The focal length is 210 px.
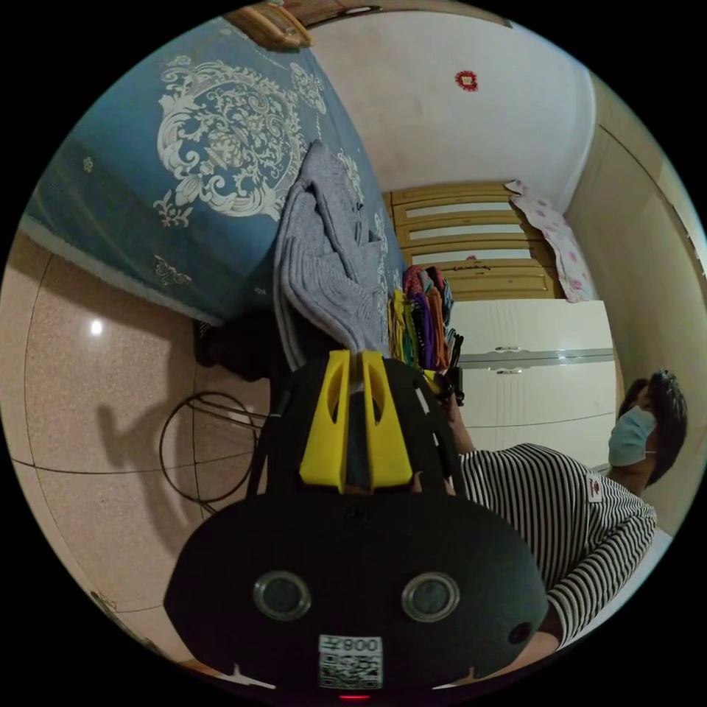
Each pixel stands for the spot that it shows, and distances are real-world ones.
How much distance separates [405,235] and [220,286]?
109.61 inches

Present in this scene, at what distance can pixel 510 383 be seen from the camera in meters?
1.668

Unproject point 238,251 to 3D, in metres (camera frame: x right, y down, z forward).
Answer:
(-0.191, -0.175, 0.275)

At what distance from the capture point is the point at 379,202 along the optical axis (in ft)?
3.581

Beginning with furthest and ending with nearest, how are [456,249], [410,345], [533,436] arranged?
[456,249] > [533,436] > [410,345]

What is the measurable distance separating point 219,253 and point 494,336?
2.208m

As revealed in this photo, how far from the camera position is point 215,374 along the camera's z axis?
77.9cm

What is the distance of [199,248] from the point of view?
24.2 centimetres

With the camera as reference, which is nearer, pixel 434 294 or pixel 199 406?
pixel 199 406

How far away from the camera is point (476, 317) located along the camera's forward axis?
1899 mm

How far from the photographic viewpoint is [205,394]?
0.729 metres

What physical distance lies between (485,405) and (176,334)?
7.528 ft

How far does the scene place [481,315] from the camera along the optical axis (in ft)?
6.169

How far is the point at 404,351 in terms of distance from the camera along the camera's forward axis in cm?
105.3

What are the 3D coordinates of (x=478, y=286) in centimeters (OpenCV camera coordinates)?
(136.2, -82.8, 200.5)

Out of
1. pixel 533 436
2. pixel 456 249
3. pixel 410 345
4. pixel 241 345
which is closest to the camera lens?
pixel 241 345

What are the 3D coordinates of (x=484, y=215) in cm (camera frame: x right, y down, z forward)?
(174.0, -196.1, 207.7)

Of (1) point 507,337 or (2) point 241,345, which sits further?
(1) point 507,337

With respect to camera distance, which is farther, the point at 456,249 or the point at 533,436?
the point at 456,249

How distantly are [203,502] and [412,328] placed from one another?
4.375 feet

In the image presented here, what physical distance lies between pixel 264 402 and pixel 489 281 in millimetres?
2465

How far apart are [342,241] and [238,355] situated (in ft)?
1.369

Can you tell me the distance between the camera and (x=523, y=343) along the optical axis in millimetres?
1664
